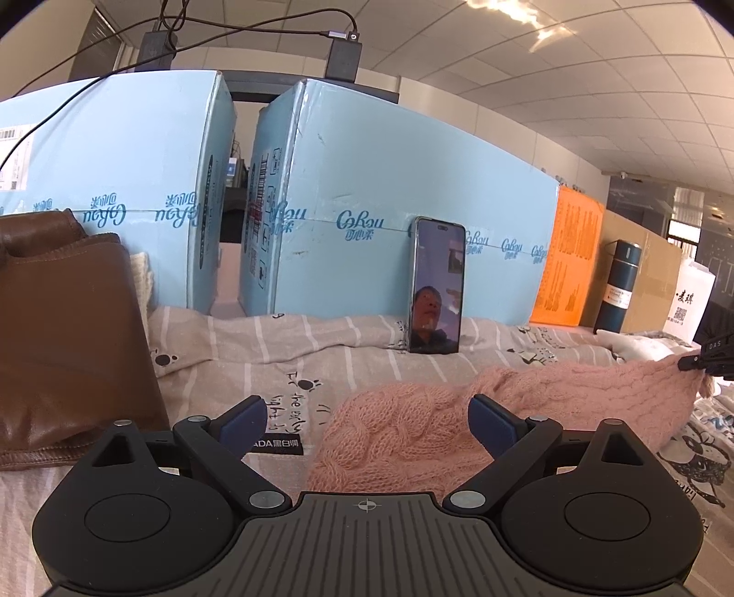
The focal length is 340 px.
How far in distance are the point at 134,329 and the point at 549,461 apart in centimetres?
23.8

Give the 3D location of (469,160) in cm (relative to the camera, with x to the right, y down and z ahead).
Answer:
(12.7, -19.6, 38.9)

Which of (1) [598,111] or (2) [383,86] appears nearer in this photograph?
(1) [598,111]

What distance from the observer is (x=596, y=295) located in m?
0.667

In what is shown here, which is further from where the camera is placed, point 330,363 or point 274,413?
point 330,363

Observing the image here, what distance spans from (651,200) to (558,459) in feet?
22.422

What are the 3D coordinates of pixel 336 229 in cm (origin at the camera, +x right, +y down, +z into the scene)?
(-3.3, -8.7, 33.4)

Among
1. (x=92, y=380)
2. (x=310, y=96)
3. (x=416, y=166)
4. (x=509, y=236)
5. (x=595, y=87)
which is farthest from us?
(x=595, y=87)

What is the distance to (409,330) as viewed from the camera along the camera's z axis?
37.8 cm

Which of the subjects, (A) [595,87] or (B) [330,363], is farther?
(A) [595,87]

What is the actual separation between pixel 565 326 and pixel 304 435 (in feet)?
2.189

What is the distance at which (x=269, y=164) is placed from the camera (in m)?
0.331

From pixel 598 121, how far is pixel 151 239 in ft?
15.727

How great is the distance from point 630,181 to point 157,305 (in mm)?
7060

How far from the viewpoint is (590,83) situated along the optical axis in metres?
2.263

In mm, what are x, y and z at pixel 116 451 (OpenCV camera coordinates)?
(-71, 38, 72)

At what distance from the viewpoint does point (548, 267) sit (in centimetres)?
62.2

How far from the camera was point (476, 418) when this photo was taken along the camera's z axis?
5.01 inches

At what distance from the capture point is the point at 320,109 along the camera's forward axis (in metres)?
0.283

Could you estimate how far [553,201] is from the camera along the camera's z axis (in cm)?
51.4

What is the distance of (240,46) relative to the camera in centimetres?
282.9

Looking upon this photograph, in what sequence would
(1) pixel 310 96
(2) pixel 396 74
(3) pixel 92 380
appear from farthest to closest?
(2) pixel 396 74, (1) pixel 310 96, (3) pixel 92 380

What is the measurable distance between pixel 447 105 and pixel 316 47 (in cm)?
187.1
